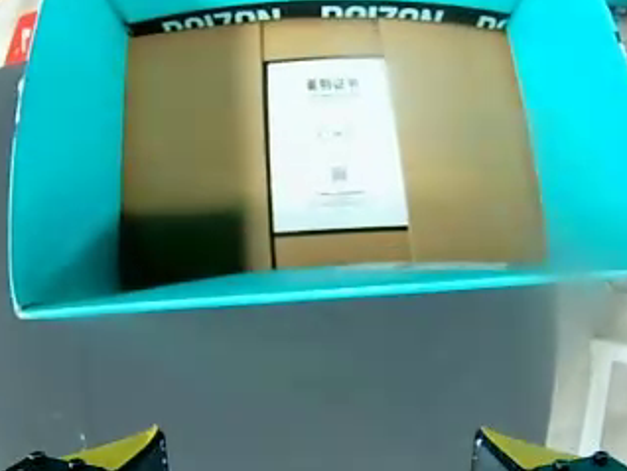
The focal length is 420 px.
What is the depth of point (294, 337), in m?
0.350
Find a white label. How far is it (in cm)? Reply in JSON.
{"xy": [330, 138], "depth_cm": 34.7}
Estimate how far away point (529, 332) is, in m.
0.353
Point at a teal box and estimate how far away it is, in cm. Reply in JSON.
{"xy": [284, 294], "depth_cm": 19.7}
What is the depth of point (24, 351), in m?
0.347
